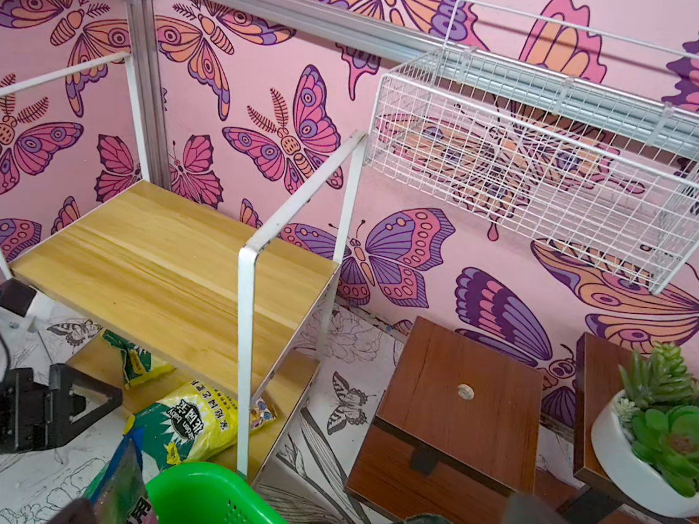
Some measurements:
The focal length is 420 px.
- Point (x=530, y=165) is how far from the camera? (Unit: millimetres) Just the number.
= 535
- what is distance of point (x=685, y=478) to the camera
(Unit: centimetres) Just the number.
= 29.4
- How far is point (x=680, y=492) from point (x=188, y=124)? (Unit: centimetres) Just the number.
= 79.6
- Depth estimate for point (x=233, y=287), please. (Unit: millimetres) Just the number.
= 428
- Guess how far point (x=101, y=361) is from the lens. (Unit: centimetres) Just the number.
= 51.8
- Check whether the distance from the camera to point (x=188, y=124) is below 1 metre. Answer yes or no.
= Yes
